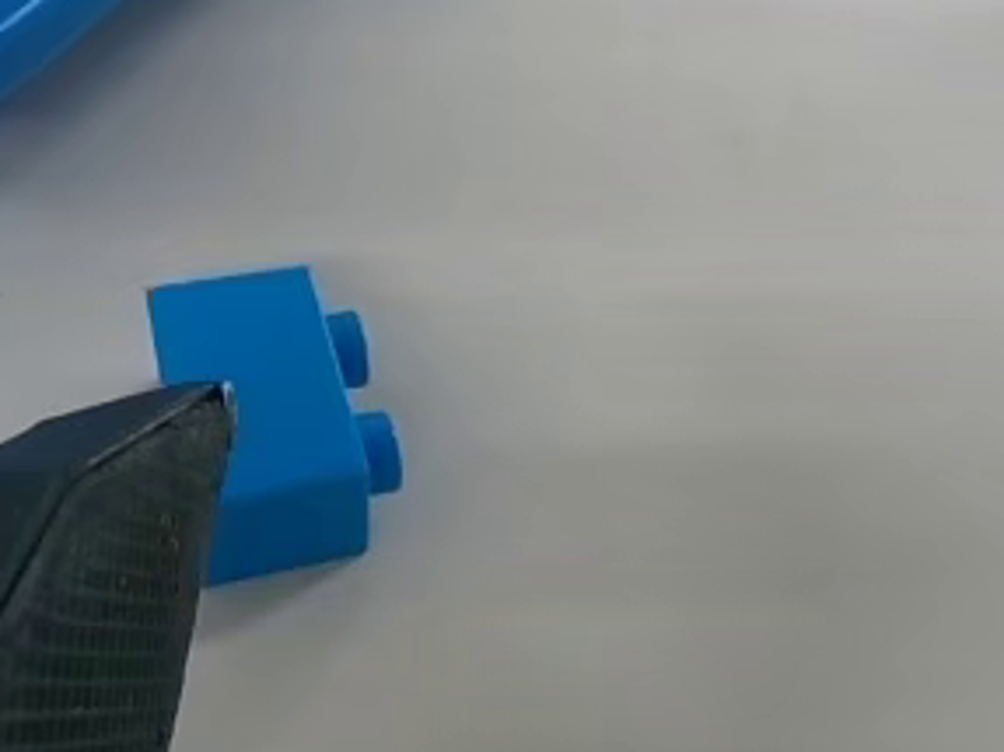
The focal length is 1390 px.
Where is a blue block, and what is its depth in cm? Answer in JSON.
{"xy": [274, 414], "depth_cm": 14.6}
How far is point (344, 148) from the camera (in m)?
0.202
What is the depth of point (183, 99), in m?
0.206
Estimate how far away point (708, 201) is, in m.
0.203
